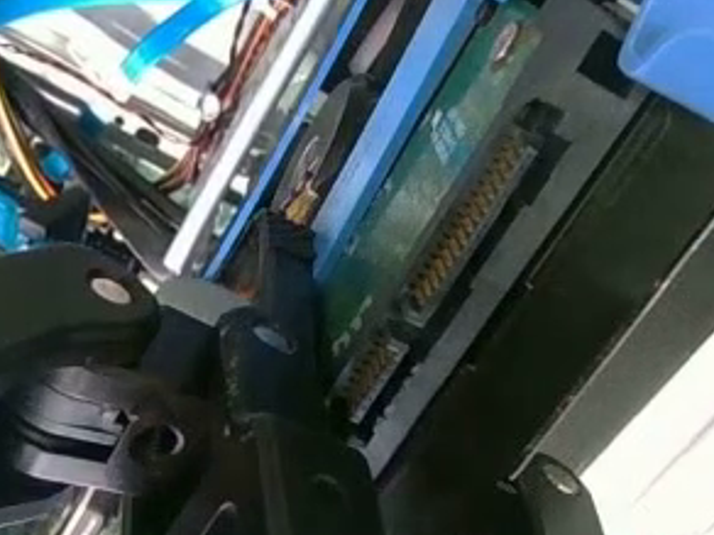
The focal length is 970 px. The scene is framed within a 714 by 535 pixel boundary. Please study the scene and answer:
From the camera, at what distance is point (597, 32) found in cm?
10.8

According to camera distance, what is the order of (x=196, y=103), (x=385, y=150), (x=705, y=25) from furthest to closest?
(x=196, y=103) > (x=385, y=150) > (x=705, y=25)

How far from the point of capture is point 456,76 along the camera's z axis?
13.2 centimetres

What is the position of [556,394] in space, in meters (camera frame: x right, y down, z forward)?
(0.024, 0.016, 0.118)

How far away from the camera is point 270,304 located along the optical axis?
0.129 meters

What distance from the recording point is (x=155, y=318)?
0.359ft

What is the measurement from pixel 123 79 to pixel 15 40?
0.044 metres

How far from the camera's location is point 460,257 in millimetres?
115

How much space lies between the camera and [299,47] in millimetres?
205

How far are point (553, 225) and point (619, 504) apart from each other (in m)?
0.374

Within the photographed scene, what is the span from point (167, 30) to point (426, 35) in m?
0.154

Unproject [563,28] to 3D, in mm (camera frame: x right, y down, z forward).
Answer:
(22, -26, 110)

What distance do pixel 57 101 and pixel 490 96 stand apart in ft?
0.720

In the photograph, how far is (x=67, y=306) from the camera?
10.0 cm

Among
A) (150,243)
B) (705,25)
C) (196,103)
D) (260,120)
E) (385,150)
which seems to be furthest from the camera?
(196,103)

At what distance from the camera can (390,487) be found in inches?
4.86

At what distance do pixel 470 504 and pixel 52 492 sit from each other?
0.052m

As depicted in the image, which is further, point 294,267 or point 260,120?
point 260,120

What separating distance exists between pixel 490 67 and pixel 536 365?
36mm

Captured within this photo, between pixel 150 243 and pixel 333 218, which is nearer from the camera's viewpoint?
pixel 333 218

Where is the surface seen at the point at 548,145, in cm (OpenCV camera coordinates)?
(2.1, -1.3, 11.0)

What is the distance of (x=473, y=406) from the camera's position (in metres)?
0.120

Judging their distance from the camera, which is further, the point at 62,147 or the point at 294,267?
the point at 62,147
